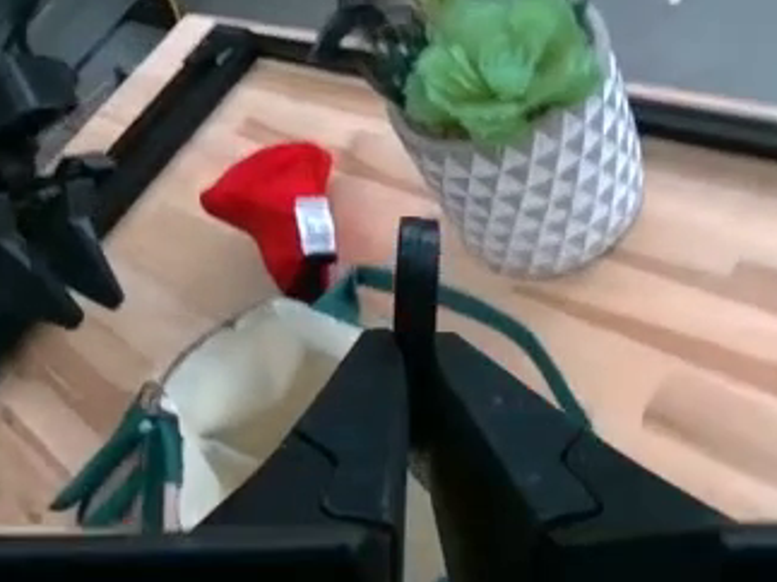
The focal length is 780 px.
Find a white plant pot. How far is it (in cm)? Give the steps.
Position in the image: (540, 193)
Endpoints: (444, 208), (628, 113)
Size in pixels = √((628 − 444)² + (208 − 113)²) = 207 px
True size ≈ 11.8 cm
Depth = focal length × true size / size in pixels = 780 × 11.8 / 207 = 44.5 cm
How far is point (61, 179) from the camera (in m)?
0.461
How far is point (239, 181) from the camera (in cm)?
59.7
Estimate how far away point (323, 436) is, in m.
0.073
